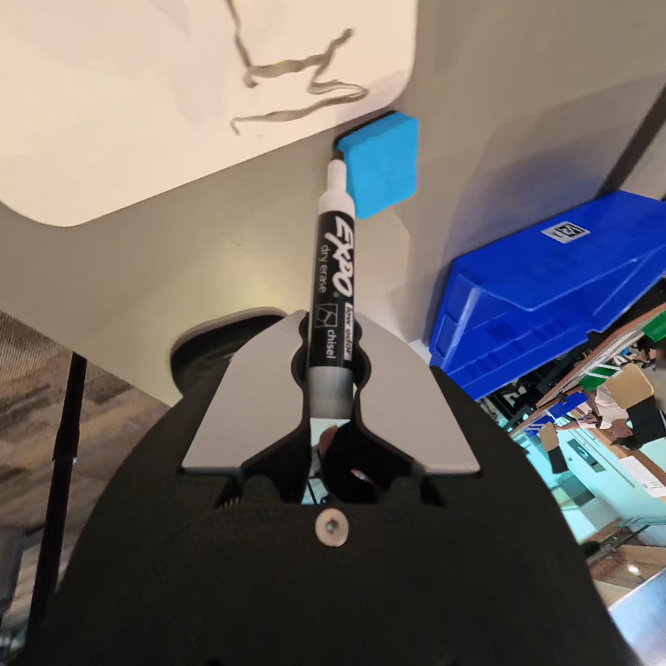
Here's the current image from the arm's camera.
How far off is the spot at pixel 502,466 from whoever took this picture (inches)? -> approx. 2.5 inches
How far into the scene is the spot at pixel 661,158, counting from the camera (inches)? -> approx. 14.1 inches
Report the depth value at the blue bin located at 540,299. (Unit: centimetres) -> approx. 25.5 centimetres
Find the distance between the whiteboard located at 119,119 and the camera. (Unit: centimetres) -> approx. 13.1 centimetres
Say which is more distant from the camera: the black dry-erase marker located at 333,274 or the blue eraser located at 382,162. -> the blue eraser
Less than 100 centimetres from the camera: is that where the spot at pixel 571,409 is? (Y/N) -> N
